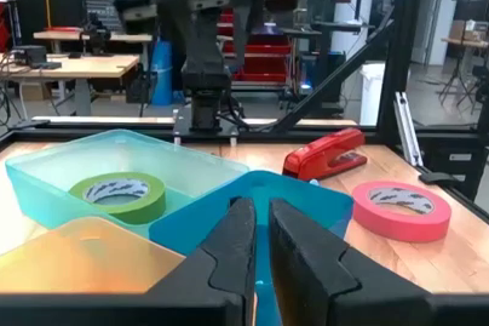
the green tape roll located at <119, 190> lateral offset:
Left 15.5 cm.
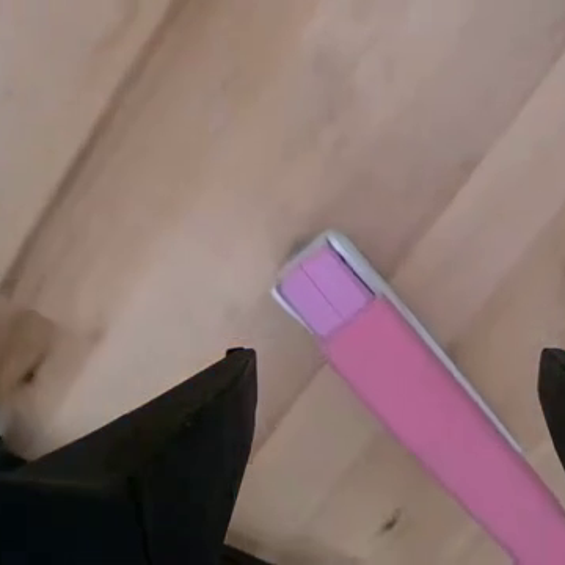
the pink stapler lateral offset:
Right 1.6 cm.
